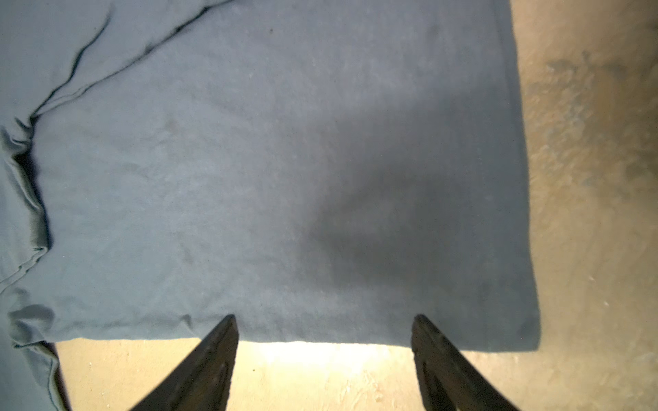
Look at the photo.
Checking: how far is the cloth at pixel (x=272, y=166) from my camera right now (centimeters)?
14.2 cm, roughly.
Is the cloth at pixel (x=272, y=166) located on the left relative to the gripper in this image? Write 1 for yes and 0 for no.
1
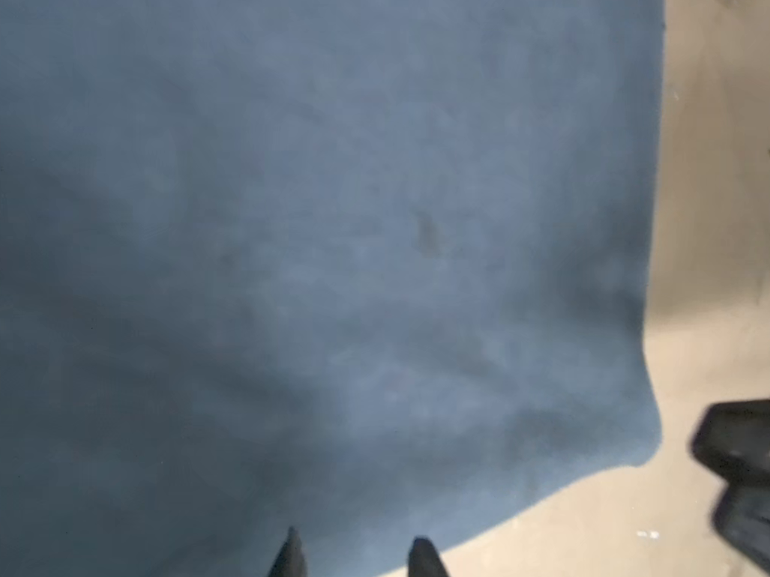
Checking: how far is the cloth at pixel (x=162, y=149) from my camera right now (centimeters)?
9.9 cm, roughly.
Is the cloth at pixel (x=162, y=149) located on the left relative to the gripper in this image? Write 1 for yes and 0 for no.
1
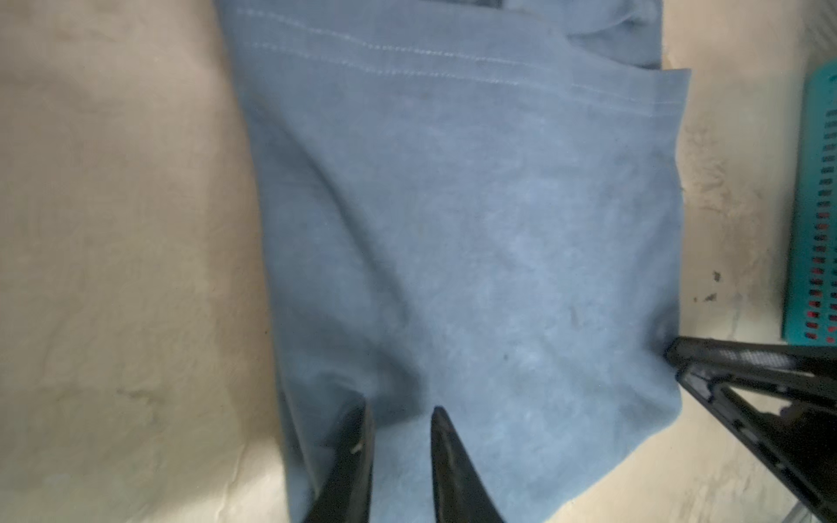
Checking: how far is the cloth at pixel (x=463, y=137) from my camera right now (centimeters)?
9.6 cm, roughly.
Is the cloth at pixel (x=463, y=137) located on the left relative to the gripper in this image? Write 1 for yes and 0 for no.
0
